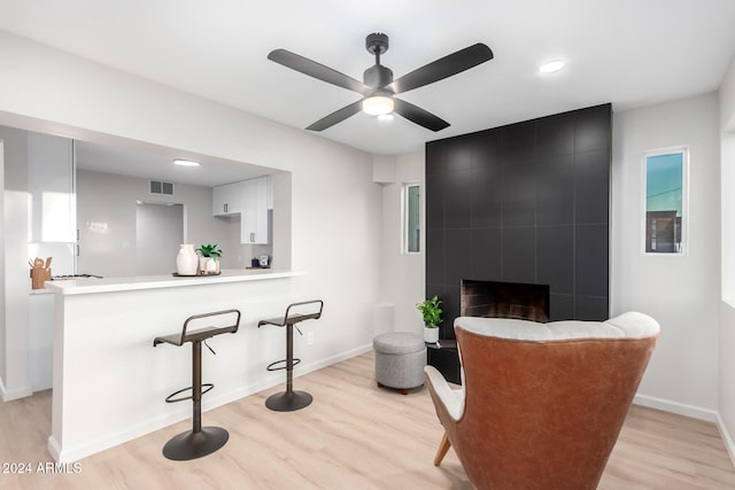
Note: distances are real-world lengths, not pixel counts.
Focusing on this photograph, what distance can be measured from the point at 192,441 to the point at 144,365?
645mm

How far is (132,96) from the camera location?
2549 mm

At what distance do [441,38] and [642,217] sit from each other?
2.40m

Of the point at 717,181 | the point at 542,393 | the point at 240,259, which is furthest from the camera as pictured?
the point at 240,259

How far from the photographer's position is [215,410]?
2.98 m

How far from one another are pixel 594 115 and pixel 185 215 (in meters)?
6.11

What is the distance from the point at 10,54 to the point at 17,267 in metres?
1.97

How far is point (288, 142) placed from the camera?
3635mm

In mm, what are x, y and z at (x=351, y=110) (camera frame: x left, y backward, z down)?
(97, -2283, -845)

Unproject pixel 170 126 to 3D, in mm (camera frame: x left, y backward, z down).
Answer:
(1489, -2746, -894)

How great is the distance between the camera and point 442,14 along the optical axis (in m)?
1.85

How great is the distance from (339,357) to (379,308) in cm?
83

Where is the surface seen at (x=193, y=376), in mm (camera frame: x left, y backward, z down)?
(1189, -2482, 903)

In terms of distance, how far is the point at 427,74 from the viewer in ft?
6.11

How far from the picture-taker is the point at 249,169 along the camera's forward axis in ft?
11.6

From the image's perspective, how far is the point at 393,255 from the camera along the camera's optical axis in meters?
4.79

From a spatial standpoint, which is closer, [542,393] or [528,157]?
[542,393]

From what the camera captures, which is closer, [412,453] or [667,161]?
[412,453]

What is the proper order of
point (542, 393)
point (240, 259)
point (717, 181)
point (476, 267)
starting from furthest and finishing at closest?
point (240, 259) → point (476, 267) → point (717, 181) → point (542, 393)

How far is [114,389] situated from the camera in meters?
2.46

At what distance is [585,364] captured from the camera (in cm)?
143

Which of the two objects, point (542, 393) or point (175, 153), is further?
point (175, 153)

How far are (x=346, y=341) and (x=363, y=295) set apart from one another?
606 millimetres
